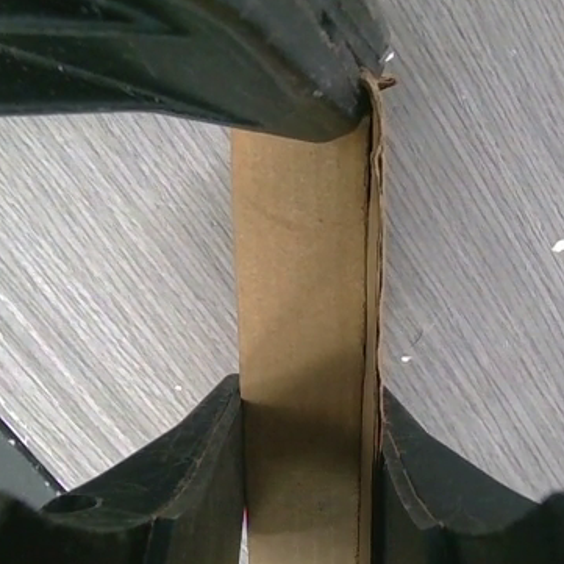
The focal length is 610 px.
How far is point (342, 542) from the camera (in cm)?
12.9
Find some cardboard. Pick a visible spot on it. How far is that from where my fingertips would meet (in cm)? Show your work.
Where the fingertips would meet: pixel (304, 393), depth: about 14.9 cm
Cardboard: pixel (308, 222), depth: about 10.7 cm
Ahead = object depth - fingertip depth = 10.7 - 14.9 = -4.2 cm
Right of the fingertips: about 0.1 cm
Down from the fingertips: about -3.5 cm
Distance = sqrt(ahead^2 + right^2 + down^2) = sqrt((-4.2)^2 + 0.1^2 + (-3.5)^2) = 5.5 cm
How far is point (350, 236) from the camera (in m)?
0.107
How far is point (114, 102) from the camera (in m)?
0.081
